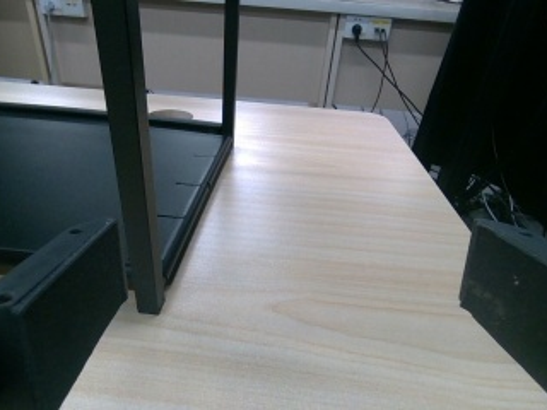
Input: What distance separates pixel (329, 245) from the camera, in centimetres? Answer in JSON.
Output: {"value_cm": 11.6}
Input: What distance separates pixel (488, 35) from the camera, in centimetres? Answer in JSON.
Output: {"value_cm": 61.2}
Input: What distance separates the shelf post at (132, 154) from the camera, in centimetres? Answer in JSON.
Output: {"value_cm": 6.4}
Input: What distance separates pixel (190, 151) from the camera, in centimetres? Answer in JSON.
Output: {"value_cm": 15.4}
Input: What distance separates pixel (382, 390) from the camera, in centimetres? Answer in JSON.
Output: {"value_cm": 7.5}
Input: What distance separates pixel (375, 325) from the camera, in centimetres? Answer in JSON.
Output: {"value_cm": 9.0}
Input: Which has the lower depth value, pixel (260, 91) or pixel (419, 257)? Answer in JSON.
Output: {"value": "pixel (419, 257)"}
